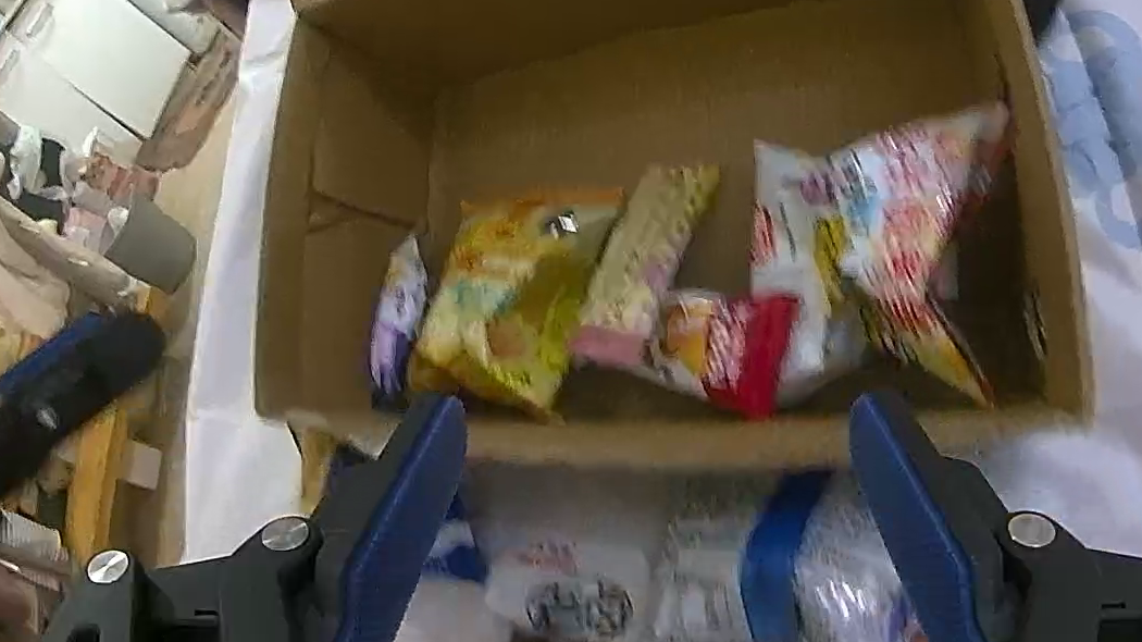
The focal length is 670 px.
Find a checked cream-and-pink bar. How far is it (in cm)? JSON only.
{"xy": [646, 258], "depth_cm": 25.0}
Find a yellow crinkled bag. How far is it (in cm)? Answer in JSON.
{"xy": [510, 301], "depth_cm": 24.7}
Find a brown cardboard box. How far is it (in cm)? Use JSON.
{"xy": [1043, 157], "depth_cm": 14.4}
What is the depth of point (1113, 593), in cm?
6.1
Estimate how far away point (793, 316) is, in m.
0.215
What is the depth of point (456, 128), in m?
0.339
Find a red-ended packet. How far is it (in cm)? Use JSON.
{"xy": [739, 350], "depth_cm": 21.8}
